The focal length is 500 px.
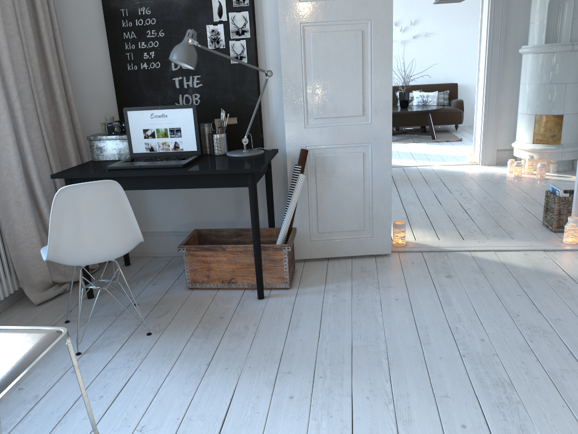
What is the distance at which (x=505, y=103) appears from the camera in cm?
589

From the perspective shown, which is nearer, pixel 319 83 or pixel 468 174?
pixel 319 83

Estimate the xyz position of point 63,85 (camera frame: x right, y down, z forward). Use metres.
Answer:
(-1.44, -0.90, 3.19)

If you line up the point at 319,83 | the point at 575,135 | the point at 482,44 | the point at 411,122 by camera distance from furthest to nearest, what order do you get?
the point at 411,122
the point at 482,44
the point at 575,135
the point at 319,83

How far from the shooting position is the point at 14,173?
271cm

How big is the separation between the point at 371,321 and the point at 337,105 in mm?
1332

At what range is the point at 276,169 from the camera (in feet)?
11.0

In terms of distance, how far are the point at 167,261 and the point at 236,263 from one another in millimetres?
790

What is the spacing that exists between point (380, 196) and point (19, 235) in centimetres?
216

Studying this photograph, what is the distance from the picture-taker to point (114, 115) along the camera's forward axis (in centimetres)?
337

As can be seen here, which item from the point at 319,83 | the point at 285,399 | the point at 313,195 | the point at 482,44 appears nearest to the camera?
the point at 285,399

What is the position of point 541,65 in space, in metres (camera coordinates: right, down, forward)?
(2.64, -1.68, 5.24)

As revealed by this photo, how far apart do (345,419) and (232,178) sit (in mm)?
1359

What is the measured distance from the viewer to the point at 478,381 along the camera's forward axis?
2.00m

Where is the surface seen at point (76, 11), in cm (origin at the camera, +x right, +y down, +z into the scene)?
(-136, -137, 319)

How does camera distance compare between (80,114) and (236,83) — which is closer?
(236,83)

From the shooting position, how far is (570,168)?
18.3 feet

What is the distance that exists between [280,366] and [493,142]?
4812 millimetres

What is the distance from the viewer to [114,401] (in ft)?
6.59

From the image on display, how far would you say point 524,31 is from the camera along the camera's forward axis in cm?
564

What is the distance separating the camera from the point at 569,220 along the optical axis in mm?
3349

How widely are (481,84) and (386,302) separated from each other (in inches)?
166

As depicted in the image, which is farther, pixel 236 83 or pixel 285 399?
pixel 236 83
